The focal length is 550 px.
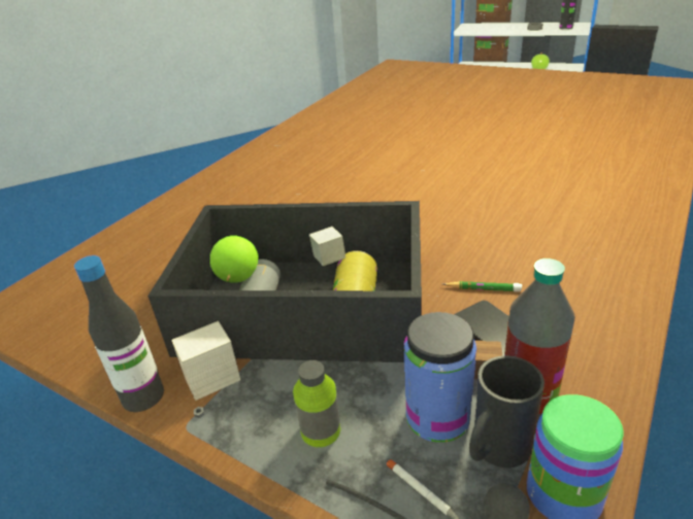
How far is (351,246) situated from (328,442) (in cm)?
39.2

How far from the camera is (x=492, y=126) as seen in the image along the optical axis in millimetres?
1476

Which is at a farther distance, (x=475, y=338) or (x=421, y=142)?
(x=421, y=142)

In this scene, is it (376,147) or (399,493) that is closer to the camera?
(399,493)

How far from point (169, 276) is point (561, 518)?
58.6 cm

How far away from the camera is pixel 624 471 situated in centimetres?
62.4

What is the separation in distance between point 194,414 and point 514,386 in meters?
0.411

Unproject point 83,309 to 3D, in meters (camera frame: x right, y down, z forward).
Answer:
(-0.462, 0.087, 0.944)

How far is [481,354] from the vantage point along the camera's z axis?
2.415ft

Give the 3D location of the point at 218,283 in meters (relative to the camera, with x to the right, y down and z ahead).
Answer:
(-0.230, 0.043, 0.971)

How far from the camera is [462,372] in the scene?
1.976 feet

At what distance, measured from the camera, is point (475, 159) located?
1.317 metres

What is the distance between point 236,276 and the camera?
2.798ft

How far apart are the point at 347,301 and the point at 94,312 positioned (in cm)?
31.6

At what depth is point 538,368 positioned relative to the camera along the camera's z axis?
63.3 cm

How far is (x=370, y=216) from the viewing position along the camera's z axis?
36.88 inches

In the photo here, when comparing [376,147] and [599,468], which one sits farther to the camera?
[376,147]

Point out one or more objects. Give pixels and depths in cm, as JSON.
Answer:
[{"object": "bottle", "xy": [542, 326], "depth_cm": 60.2}, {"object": "cube", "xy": [327, 246], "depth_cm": 87.5}, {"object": "pen", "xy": [422, 489], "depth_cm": 61.2}, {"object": "marker", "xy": [486, 286], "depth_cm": 89.8}]
